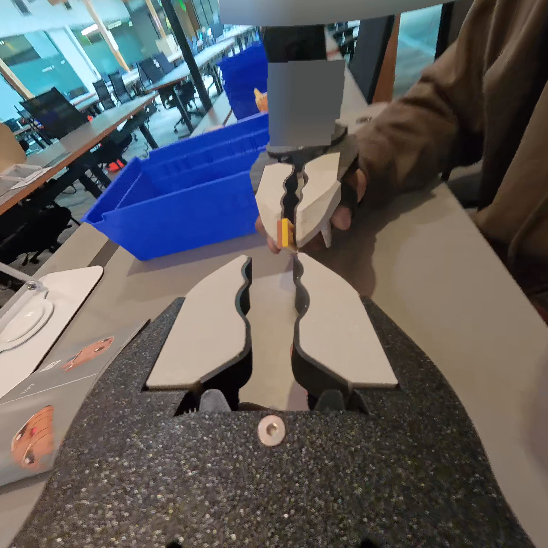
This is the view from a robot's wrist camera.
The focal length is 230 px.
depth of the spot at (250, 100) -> Roughly 79.6 centimeters
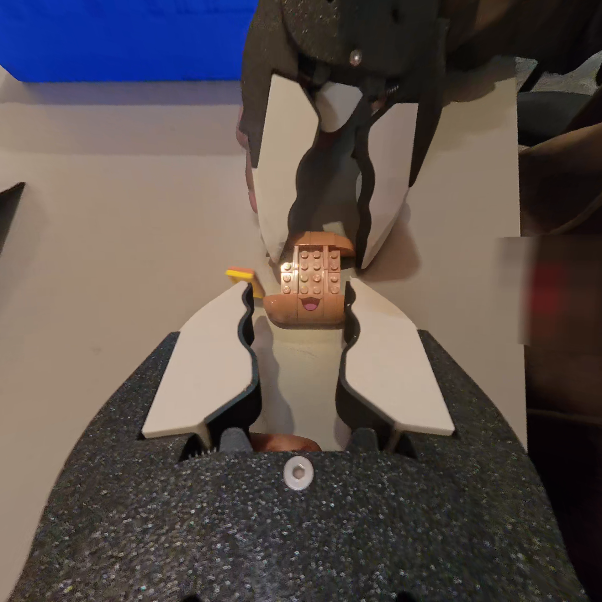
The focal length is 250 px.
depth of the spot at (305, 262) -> Roughly 16.2 centimeters
